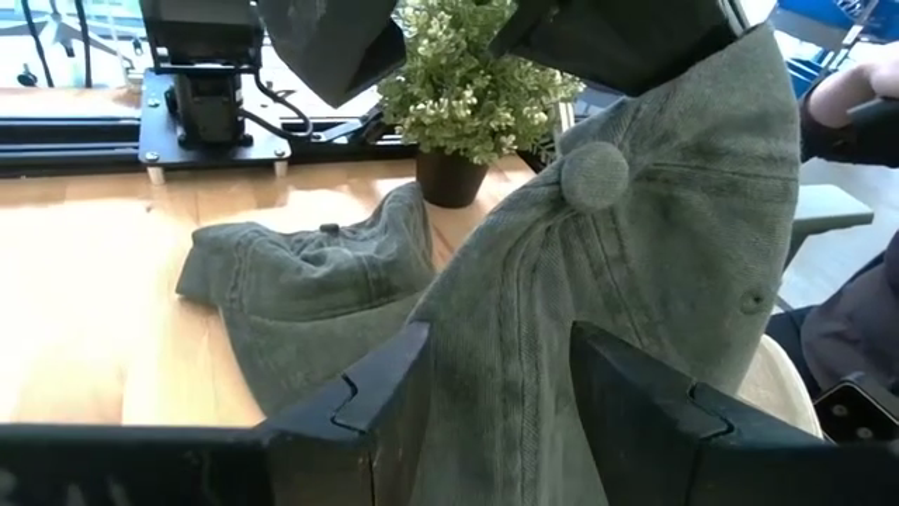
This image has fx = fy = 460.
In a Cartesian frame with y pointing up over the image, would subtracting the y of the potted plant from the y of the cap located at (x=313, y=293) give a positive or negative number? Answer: negative
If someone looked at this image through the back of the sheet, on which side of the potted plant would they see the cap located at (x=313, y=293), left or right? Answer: right
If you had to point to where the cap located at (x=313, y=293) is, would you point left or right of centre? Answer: left
